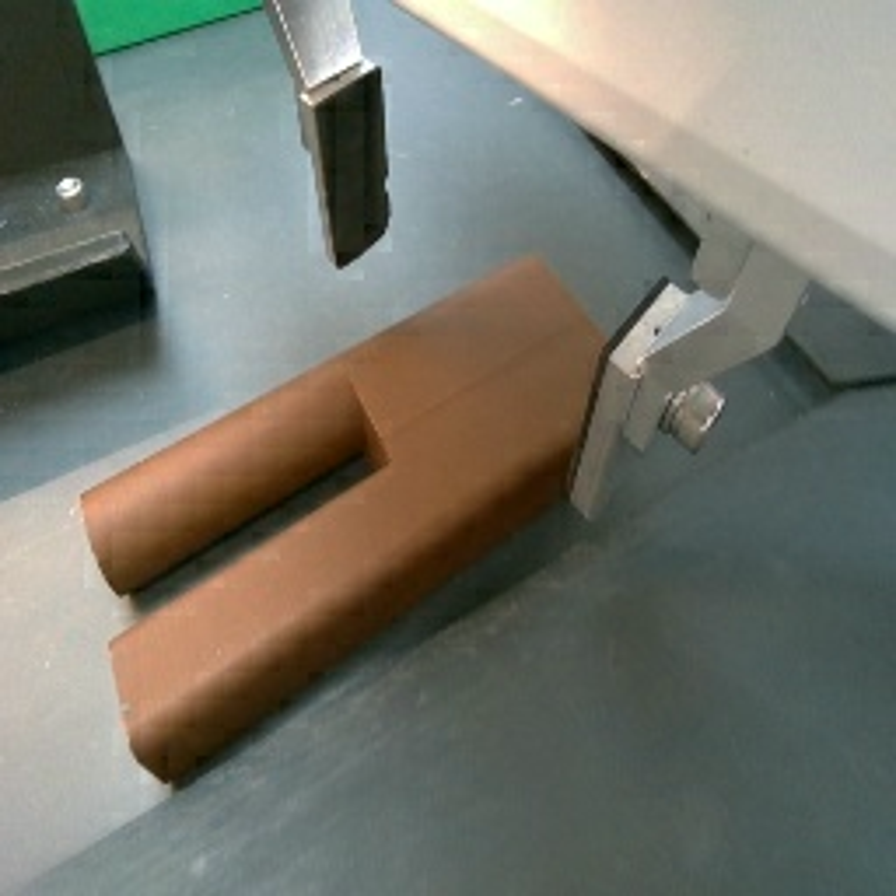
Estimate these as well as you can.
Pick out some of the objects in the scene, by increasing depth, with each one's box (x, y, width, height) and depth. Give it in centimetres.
brown U-shaped block: [84, 259, 518, 521]; 15.8 cm
black metal bracket: [0, 0, 150, 354]; 21.6 cm

